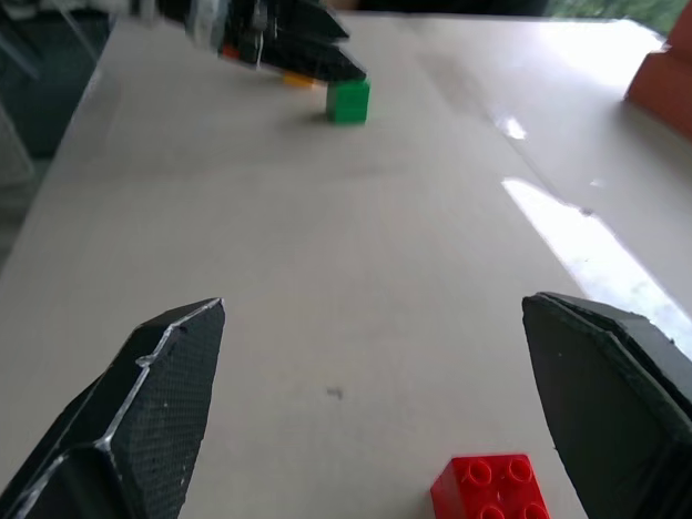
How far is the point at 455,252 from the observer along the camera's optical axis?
291 mm

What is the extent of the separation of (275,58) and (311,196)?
12.9 cm

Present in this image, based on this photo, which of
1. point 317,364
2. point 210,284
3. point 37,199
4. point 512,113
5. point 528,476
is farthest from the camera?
point 512,113

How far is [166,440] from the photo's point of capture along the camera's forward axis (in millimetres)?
69

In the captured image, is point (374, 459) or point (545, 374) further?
point (374, 459)

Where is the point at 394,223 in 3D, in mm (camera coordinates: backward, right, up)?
(-306, 33, 25)

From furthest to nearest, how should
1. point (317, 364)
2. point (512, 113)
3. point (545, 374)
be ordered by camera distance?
point (512, 113), point (317, 364), point (545, 374)

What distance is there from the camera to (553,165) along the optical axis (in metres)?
0.37

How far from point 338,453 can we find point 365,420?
0.78 inches

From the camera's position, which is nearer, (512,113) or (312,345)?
(312,345)

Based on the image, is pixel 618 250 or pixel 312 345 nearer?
pixel 312 345

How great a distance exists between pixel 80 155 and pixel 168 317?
0.32m

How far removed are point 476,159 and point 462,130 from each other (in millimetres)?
46

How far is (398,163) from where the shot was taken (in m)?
0.36

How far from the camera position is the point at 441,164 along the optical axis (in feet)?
1.19

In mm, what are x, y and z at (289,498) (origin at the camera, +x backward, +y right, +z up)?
(-180, -24, -101)

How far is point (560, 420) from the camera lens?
84 mm

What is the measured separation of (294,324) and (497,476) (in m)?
0.13

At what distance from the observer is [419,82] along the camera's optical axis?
466mm

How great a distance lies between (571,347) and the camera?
0.261 ft

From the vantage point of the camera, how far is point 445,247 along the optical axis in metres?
0.29

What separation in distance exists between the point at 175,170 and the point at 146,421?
29.9 centimetres

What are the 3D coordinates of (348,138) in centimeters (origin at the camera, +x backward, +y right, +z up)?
(-37.7, 0.2, 10.5)
